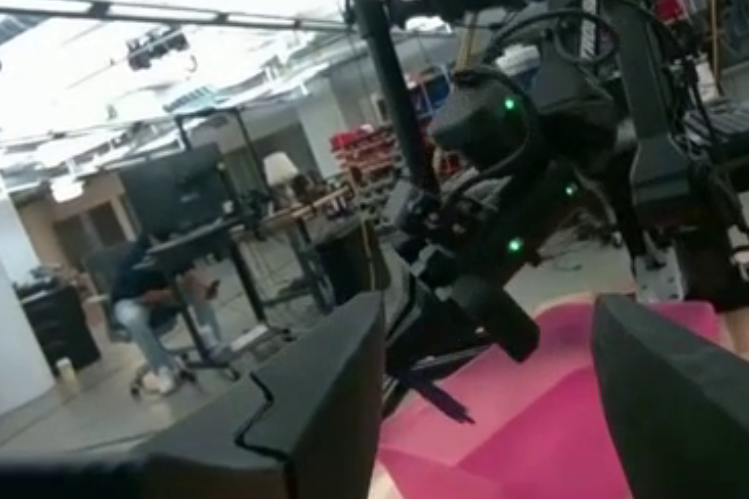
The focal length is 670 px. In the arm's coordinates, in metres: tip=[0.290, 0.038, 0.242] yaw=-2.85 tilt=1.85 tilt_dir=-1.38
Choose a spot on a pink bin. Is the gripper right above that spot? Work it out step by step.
Pink bin: pixel (510, 497)
Going straight down, the gripper lands: below the image
Error right in the image ~ -0.024 m
Error up in the image ~ 0.299 m
Image right, in the arm's axes = (cos(yaw), sin(yaw)) = (cos(-2.85), sin(-2.85)) = (-0.958, -0.287)
Image up, in the arm's axes = (-sin(yaw), cos(yaw)) = (0.287, -0.958)
Move = error right * image right + error up * image up = -0.024 * (-0.958, -0.287) + 0.299 * (0.287, -0.958) = (0.109, -0.280) m
Target = tip + move = (0.290, 0.038) + (0.109, -0.280) = (0.399, -0.242) m
Distance to move = sqrt(0.109**2 + (-0.280)**2) = 0.300 m
Lined up (within 0.02 m)? 0.300 >= 0.02, so no
